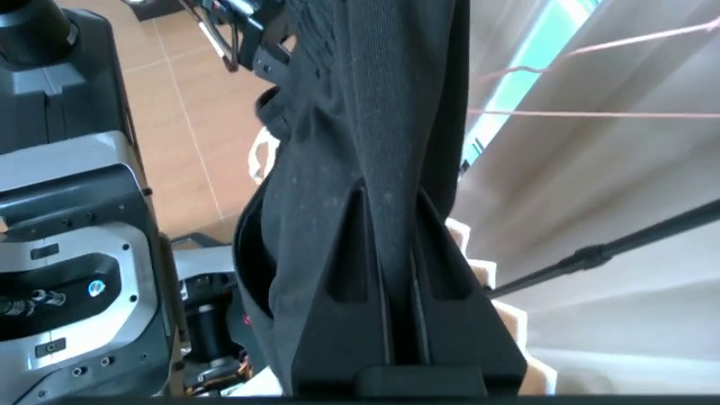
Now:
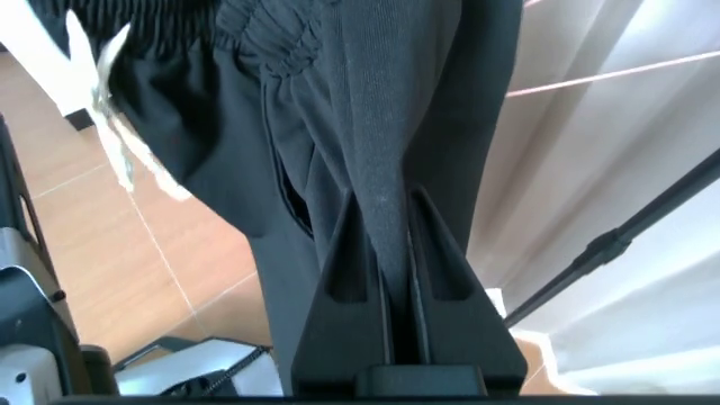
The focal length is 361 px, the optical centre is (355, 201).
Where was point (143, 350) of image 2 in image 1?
[177, 239]
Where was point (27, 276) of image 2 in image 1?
[130, 172]
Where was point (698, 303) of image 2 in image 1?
[660, 320]
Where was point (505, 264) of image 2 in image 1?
[504, 247]
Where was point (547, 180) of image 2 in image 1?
[566, 181]
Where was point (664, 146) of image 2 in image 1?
[678, 182]
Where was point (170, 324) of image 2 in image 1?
[200, 222]
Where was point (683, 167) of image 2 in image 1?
[687, 204]
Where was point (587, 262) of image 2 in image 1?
[571, 265]
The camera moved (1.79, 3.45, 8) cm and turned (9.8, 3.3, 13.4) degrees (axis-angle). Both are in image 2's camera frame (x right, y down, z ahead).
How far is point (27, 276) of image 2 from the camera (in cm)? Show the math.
Same point in image 1: (130, 172)
Lens distortion: small
With the camera's turn undone = (130, 172) rotated by (-9.8, -3.3, -13.4) degrees = (104, 292)
Shift in x = 104 - 27 = 77 px
Pixels from centre = 104 - 355 = -251 px
Depth = (focal length · move right - pixels from centre · move ahead) / shift = (361 · 1.79 - (-251) · 8) / 77 = (646.19 - (-2008)) / 77 = 2654.19 / 77 = 34.5 cm
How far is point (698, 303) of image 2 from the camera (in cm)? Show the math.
Same point in image 1: (660, 320)
Lens distortion: too large to triangulate
Depth ≈ 61.1 cm
